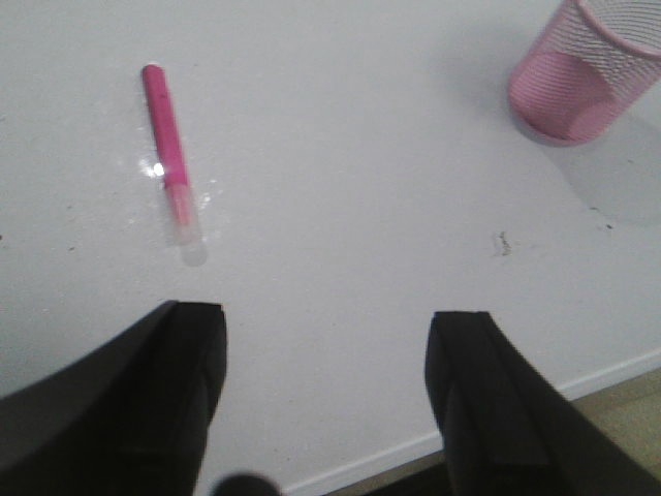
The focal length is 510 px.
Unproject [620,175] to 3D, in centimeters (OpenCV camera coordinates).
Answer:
(20.5, -3.5, 36.2)

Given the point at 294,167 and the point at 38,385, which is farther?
the point at 294,167

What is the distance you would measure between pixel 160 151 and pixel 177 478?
27.8cm

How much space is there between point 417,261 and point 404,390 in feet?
0.259

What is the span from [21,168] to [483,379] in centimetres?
33.2

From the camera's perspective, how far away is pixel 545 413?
7.9 centimetres

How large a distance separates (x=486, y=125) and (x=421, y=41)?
0.085 metres

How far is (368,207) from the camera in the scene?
33.6 centimetres

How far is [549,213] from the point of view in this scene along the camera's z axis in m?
0.345

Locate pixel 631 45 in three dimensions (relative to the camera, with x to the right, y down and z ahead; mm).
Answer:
(161, -96, 275)

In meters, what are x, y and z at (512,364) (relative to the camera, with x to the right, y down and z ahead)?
(0.033, 0.025, 0.092)

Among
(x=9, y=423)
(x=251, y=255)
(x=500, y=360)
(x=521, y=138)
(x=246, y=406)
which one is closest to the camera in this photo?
(x=9, y=423)

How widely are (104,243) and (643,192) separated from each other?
0.362m

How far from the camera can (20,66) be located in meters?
0.355

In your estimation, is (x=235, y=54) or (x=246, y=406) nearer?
(x=246, y=406)

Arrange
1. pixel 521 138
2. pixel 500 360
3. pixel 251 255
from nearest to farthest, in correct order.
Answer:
pixel 500 360
pixel 251 255
pixel 521 138

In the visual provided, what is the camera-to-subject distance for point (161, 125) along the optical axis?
13.06 inches

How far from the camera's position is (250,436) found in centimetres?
27.6

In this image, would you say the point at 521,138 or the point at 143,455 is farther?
the point at 521,138

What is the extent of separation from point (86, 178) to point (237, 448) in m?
0.191

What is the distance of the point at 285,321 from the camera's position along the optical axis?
0.989 feet

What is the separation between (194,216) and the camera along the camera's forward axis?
12.68 inches

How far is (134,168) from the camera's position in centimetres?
33.2
